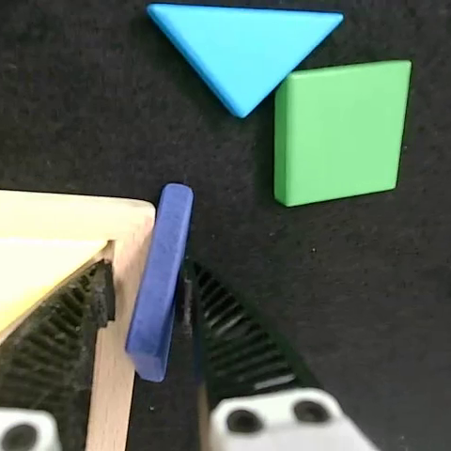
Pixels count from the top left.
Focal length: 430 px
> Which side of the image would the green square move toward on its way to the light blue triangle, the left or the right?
Left
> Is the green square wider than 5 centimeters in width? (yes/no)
No
